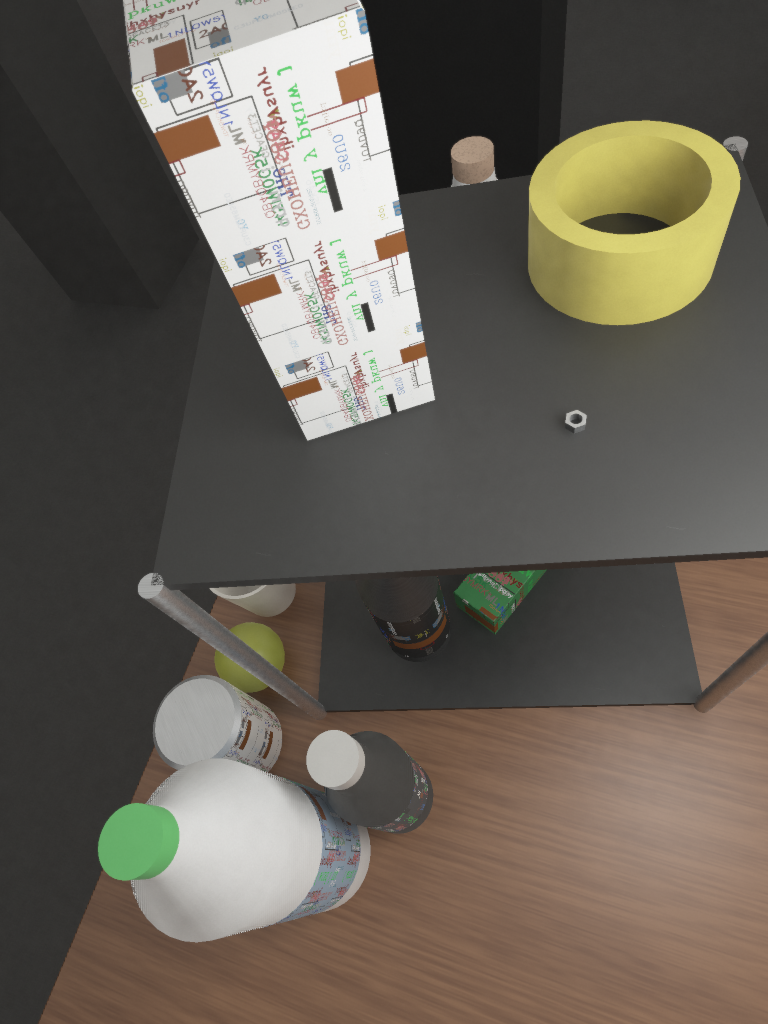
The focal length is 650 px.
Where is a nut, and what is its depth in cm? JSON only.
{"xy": [575, 416], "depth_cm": 32.7}
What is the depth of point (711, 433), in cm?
31.2
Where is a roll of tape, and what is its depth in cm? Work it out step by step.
Pixel: (634, 184)
Edge pixels: (633, 121), (633, 323)
Size in pixels = 323 - 121 = 202 px
Actual size: about 11.1 cm
Distance = focal length * actual size / size in pixels = 650 * 11.1 / 202 = 35.7 cm
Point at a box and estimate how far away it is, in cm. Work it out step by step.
Pixel: (291, 190)
Edge pixels: (199, 223), (396, 187)
Size in pixels = sqrt((396 - 199)^2 + (223 - 187)^2) = 200 px
Actual size: about 7.3 cm
Distance = focal length * actual size / size in pixels = 650 * 7.3 / 200 = 23.7 cm
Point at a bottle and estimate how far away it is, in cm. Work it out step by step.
Pixel: (233, 851)
Edge pixels: (211, 759), (254, 929)
Size in pixels = sqrt((254 - 211)^2 + (929 - 759)^2) = 175 px
Actual size: about 9.0 cm
Distance = focal length * actual size / size in pixels = 650 * 9.0 / 175 = 33.4 cm
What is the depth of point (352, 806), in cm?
41.0
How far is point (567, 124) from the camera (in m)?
2.014
